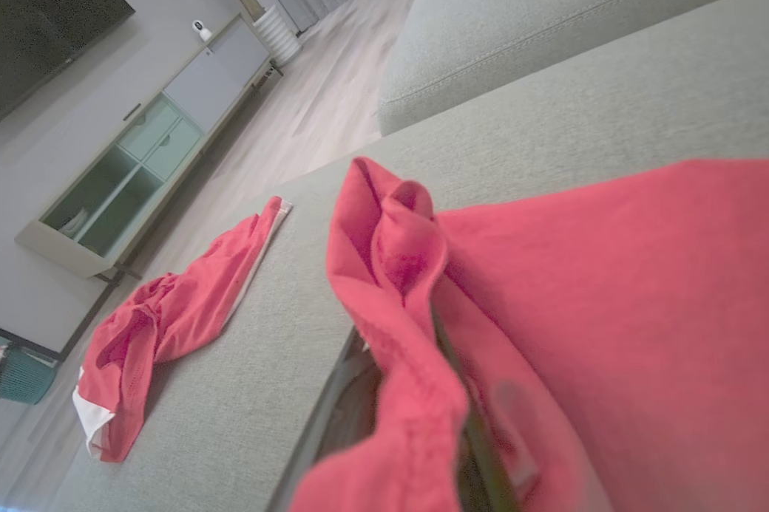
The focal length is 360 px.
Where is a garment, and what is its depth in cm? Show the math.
Pixel: (174, 313)
Endpoints: (83, 427), (241, 221)
Apparent size = sqrt((241 - 83)^2 + (427 - 221)^2) = 260 px
Actual size: about 24.3 cm
Depth = focal length * actual size / apparent size = 360 * 24.3 / 260 = 33.6 cm
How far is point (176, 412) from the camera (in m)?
0.28
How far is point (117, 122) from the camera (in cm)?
216.7
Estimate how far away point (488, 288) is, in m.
0.13
